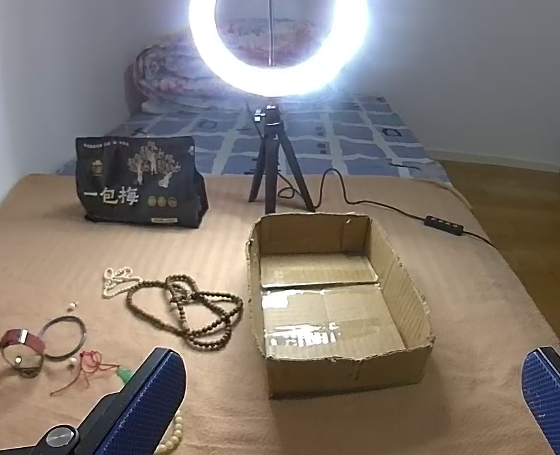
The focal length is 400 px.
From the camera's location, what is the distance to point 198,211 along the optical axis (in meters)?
0.658

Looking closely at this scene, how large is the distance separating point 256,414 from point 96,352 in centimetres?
20.1

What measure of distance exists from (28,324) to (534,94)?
7.188 feet

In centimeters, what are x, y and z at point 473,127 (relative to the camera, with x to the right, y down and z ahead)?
(95.6, -51.4, 180.6)

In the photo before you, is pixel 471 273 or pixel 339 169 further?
pixel 339 169

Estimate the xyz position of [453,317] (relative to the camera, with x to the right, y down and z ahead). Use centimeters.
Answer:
(21.4, 11.4, 46.0)

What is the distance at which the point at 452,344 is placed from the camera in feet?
1.378

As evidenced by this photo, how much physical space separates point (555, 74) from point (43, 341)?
226.5 centimetres

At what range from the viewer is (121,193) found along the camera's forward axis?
25.51 inches

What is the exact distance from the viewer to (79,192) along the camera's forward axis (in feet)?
2.149

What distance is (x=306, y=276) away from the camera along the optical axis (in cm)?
52.7

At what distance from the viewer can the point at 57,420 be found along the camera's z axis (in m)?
0.330

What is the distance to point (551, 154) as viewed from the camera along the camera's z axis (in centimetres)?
182.9

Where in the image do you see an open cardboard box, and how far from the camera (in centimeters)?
(346, 362), 33.2 centimeters

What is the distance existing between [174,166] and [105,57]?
2.581 feet

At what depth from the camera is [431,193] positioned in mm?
782

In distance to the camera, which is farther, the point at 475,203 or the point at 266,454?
the point at 475,203

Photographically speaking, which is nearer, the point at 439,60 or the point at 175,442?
the point at 175,442
